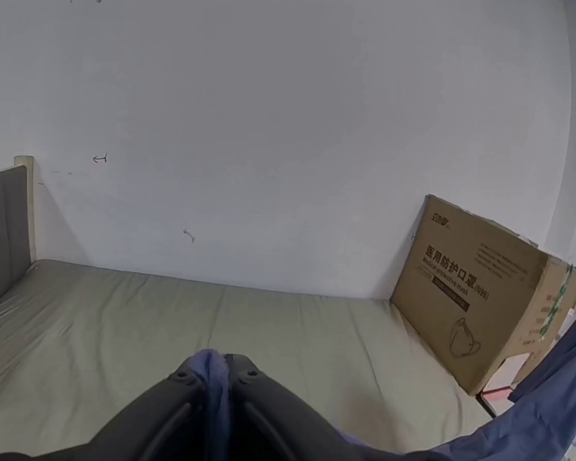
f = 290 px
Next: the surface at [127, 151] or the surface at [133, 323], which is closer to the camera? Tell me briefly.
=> The surface at [133, 323].
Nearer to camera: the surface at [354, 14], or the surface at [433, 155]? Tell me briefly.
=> The surface at [354, 14] is in front.
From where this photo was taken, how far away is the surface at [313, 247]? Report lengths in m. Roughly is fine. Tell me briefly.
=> That's 1.10 m.
